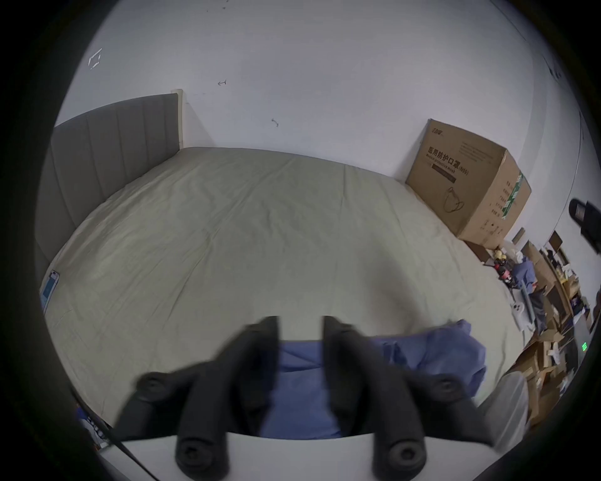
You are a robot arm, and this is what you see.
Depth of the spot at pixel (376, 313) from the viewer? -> Roughly 288 millimetres from the viewpoint.
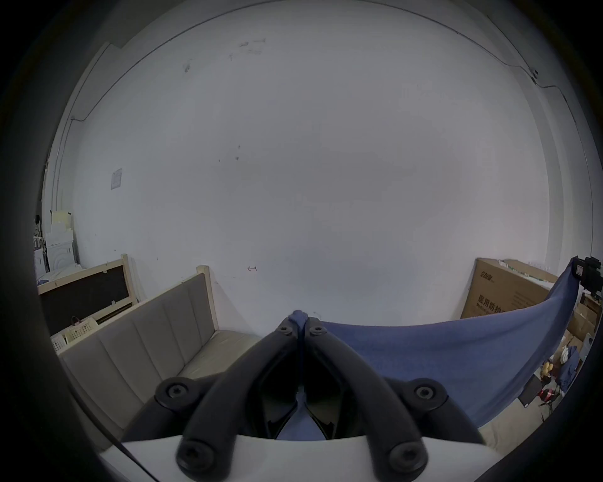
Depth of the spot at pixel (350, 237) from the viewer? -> Roughly 772 millimetres from the viewpoint.
